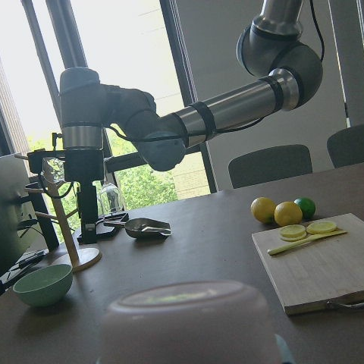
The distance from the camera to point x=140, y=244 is 104cm.
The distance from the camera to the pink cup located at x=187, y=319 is 8cm.
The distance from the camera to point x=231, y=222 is 104cm.
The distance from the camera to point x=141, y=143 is 67cm.
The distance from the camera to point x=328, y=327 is 51cm.
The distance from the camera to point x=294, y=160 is 197cm.
